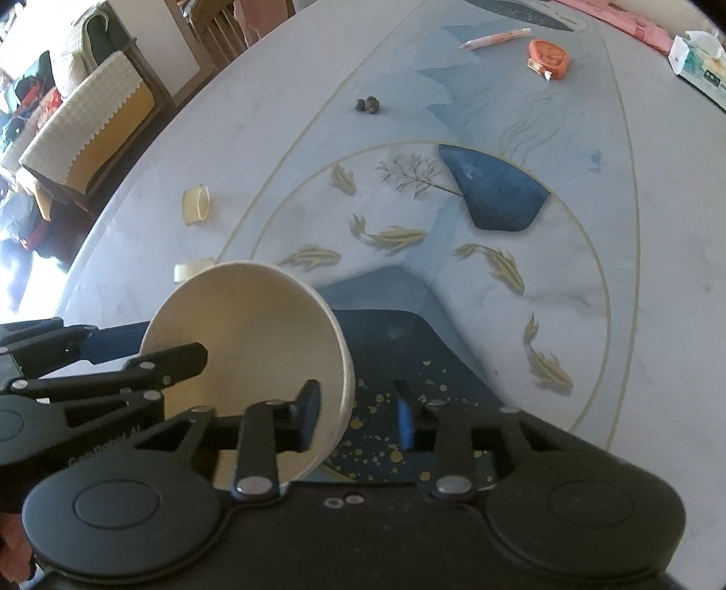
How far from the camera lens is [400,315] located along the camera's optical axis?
20.0 cm

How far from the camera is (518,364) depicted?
0.591 feet

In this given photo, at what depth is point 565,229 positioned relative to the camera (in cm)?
20.2

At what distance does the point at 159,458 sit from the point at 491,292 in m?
0.19

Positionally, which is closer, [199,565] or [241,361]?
[199,565]

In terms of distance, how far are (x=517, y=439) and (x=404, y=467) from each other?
0.380 feet

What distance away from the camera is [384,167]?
9.35 inches

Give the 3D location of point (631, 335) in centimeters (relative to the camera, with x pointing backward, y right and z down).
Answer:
(-17.1, 18.6, 1.8)

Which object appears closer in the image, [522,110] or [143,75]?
[522,110]

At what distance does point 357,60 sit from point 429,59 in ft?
0.26

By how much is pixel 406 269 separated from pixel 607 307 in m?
0.14

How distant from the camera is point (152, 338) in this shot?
0.15 metres

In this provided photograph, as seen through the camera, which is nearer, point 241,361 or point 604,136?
point 241,361

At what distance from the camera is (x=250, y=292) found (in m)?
0.15

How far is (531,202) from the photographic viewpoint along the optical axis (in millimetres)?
212

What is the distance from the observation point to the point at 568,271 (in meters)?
0.19

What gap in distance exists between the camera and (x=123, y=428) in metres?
0.09

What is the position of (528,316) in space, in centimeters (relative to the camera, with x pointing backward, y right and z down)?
(-18.8, 10.6, 0.4)

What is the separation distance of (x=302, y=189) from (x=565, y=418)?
0.24m

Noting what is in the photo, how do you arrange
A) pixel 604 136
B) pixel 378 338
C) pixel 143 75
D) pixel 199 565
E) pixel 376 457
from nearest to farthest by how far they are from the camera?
pixel 199 565 < pixel 376 457 < pixel 378 338 < pixel 604 136 < pixel 143 75

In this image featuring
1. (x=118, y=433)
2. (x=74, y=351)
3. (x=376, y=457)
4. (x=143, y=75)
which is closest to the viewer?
(x=118, y=433)

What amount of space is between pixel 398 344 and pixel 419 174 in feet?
0.41

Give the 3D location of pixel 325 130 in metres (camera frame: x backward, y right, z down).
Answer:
(-0.260, -0.026, -0.152)
